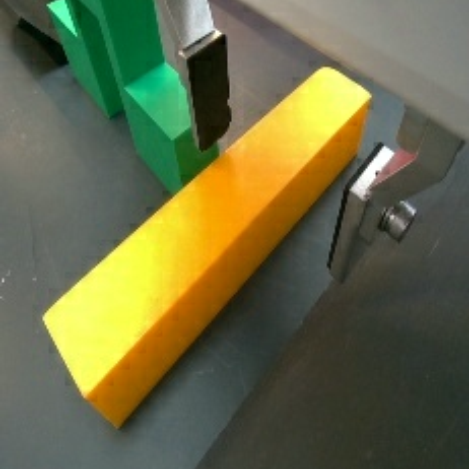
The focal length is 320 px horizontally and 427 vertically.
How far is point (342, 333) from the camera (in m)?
0.135
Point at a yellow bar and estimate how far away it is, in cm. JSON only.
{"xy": [128, 319], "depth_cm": 13.3}
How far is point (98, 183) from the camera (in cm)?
21.6
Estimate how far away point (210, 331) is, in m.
0.170
